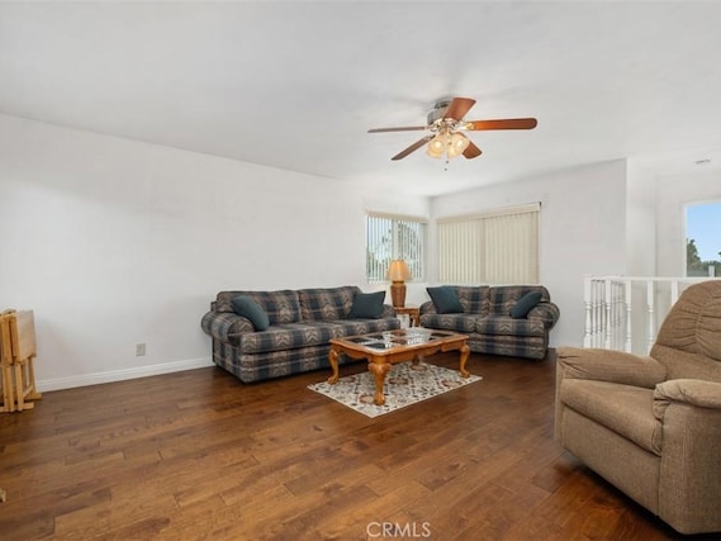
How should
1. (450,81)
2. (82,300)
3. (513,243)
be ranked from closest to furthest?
(450,81)
(82,300)
(513,243)

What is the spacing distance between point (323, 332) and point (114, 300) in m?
2.18

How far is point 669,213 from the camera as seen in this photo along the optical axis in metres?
5.46

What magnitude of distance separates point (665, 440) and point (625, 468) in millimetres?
279

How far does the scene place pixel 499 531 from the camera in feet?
5.09

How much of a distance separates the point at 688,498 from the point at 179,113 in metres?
4.03

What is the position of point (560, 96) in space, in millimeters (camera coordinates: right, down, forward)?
(1585, -1380, 2923)

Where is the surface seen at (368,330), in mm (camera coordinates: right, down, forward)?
(83, 706, 4276)

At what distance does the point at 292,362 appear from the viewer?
3.73 metres

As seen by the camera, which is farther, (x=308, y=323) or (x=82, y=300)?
(x=308, y=323)

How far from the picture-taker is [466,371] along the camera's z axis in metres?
3.88

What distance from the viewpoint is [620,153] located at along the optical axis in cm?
437

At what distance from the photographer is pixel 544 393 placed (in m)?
3.31

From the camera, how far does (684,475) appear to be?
58.4 inches

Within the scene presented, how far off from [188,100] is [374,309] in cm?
312

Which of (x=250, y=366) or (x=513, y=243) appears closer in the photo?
(x=250, y=366)

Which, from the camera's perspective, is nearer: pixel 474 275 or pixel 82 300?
pixel 82 300

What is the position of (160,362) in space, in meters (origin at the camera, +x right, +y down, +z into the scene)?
(-2.20, 1.01, 3.87)

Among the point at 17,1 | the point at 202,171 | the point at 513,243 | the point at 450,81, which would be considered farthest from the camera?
the point at 513,243

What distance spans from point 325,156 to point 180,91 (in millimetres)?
1882

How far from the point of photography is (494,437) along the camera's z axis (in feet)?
7.97

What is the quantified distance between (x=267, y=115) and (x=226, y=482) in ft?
9.27

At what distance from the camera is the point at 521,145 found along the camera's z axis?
4.04 metres
